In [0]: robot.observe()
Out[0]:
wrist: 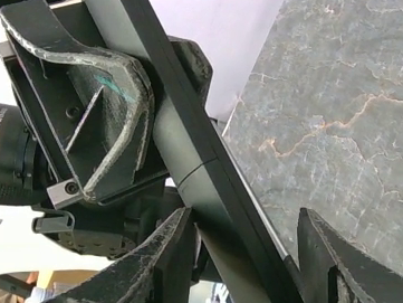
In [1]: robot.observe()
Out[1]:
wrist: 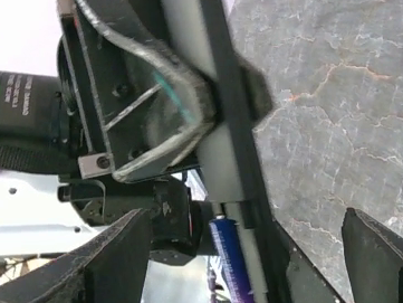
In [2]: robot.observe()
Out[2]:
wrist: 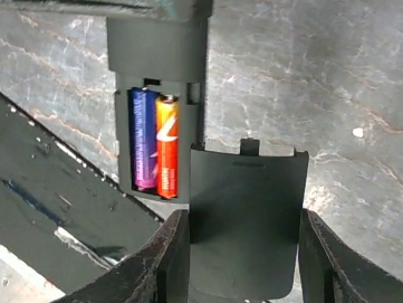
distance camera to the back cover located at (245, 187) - 137 mm
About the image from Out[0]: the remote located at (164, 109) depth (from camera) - 139 mm
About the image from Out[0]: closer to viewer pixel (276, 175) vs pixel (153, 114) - Pixel (153, 114)
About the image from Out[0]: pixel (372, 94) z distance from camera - 377 mm
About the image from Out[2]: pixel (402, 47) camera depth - 280 mm
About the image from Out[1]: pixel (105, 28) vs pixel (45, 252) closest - Pixel (105, 28)
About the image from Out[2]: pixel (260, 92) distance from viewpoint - 314 mm
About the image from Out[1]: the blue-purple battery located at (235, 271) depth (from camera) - 148 mm
